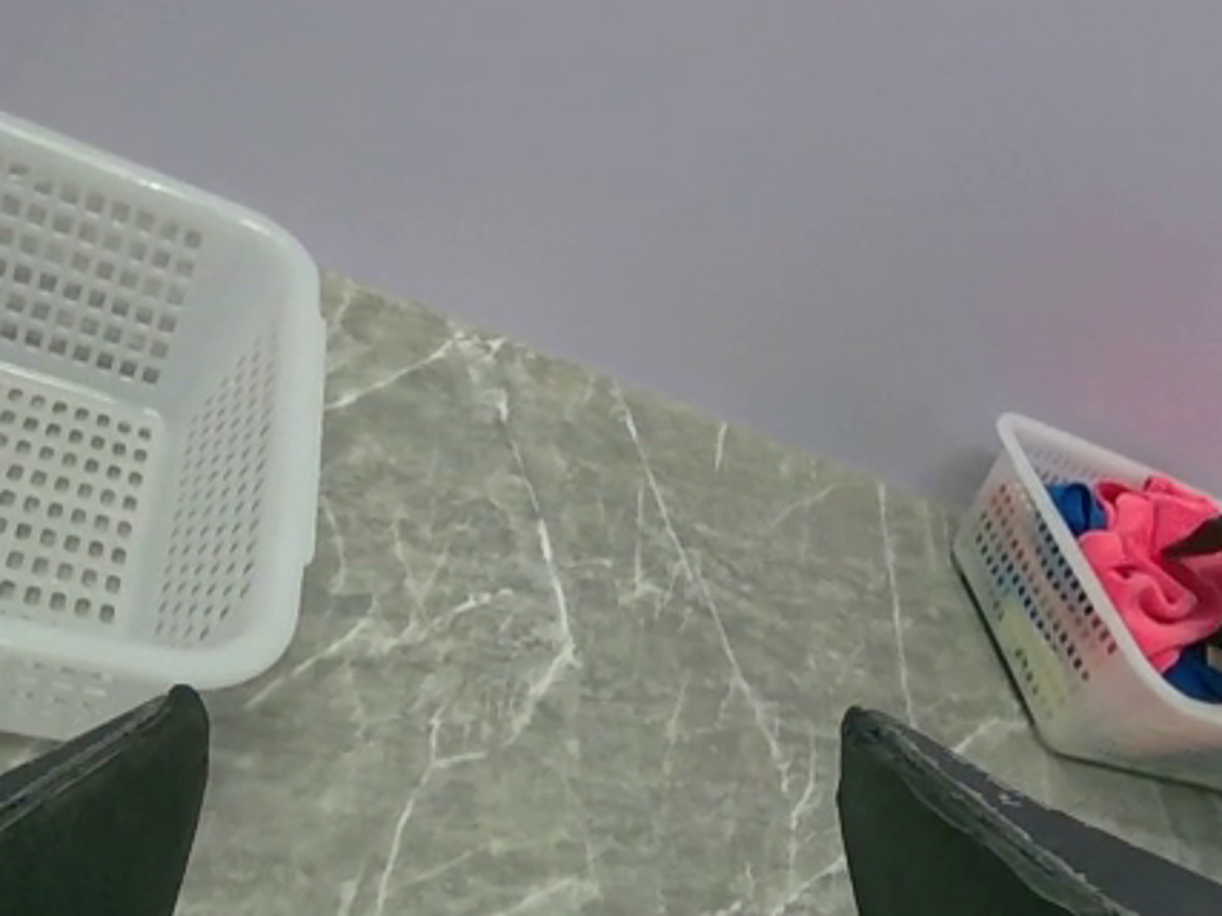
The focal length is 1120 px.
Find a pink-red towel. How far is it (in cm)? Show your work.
Location: (1174, 602)
Edge pixels: (1122, 485), (1213, 630)
Span in pixels = √((1213 − 1122)² + (630 − 485)²) = 171 px
Physical span ≈ 11.8 cm
Depth = focal length × physical span ÷ span in pixels = 1120 × 11.8 ÷ 171 = 77.3 cm
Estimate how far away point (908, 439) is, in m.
0.854
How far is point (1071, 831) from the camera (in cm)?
10.0
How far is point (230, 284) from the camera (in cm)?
50.1
